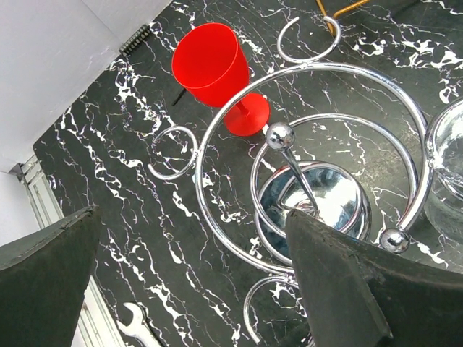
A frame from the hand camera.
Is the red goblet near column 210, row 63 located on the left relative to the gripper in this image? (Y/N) N
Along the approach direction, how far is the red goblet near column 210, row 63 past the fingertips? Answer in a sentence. Measured along the approach axis, the fingertips are short of the red goblet near column 210, row 63 by 288 millimetres.
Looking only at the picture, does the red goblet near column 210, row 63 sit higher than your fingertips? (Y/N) Y.
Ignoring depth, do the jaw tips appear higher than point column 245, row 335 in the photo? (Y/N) Y.
